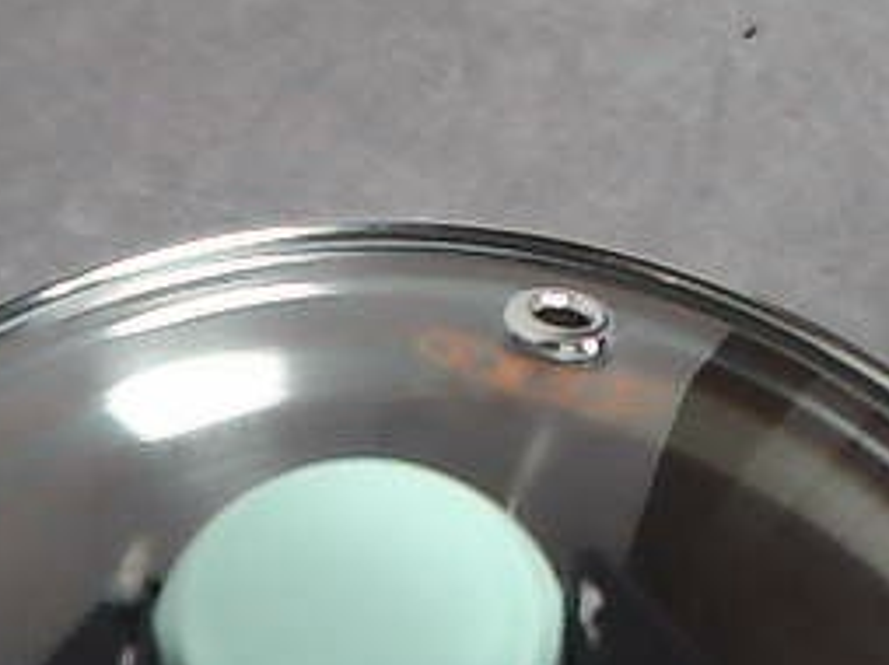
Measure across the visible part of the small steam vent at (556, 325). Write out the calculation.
Real span ≈ 1.2 cm
Edge pixels: (505, 325), (610, 325)
Span in pixels = 610 - 505 = 105 px
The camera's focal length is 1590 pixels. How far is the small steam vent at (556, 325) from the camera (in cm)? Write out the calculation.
Depth = focal length · real span / span in pixels = 1590 · 1.2 / 105 = 18.2 cm
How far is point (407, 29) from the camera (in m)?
0.449
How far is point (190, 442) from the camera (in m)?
0.186
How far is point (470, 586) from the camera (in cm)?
11.2
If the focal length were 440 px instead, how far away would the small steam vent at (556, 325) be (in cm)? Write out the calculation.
Depth = focal length · real span / span in pixels = 440 · 1.2 / 105 = 5.0 cm
